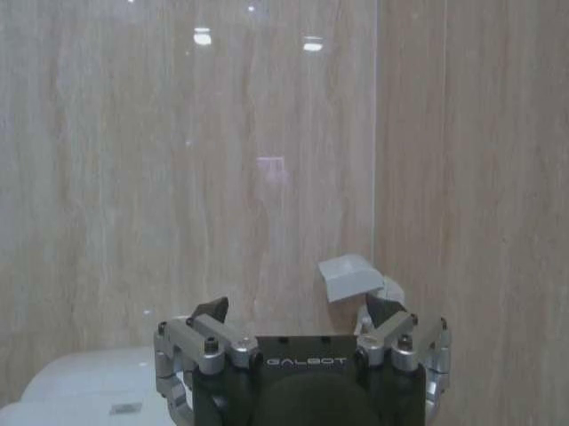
Tell me how far into the scene the point at (363, 22) sits, measured from the camera. 0.642m.
Check whether the distance from the camera to the white wall box near (354, 278) is below 1m. Yes.
Which of the point at (145, 80) and the point at (511, 203) is at the greater distance from the camera? The point at (145, 80).
What's the depth to the point at (192, 120)? 0.603m.
Let me check the distance from the white wall box near (354, 278) to the point at (511, 203). 0.254m.
How far into the scene is the point at (20, 131), counting from the camera? 0.568m.
